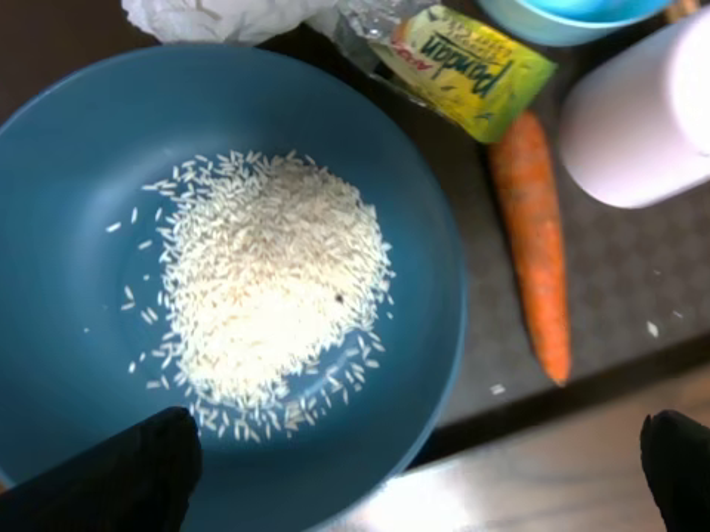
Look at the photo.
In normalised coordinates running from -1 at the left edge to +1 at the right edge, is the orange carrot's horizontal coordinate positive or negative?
positive
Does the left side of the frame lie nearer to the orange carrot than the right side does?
no
